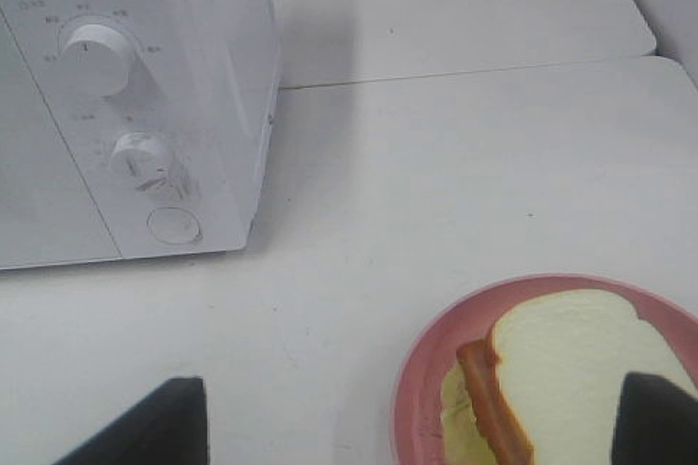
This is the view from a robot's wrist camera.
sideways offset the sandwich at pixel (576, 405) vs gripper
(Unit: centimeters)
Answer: right 9.3 cm
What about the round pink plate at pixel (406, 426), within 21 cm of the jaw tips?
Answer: no
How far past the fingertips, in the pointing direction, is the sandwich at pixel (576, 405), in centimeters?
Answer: 22.3 cm
